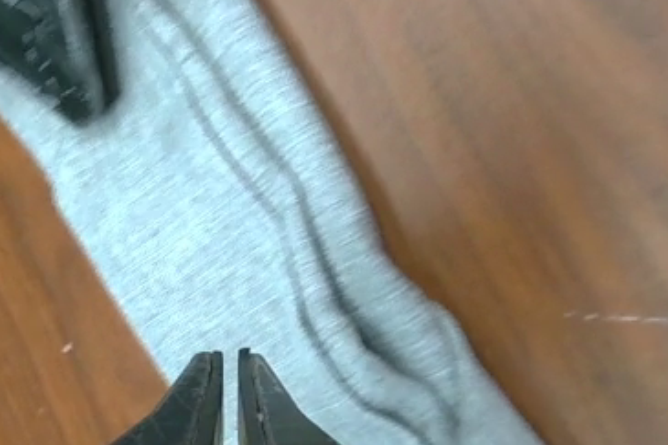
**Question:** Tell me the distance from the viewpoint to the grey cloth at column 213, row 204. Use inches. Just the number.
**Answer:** 8.5

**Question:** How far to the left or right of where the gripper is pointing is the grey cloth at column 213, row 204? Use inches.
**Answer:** 0.2 to the left

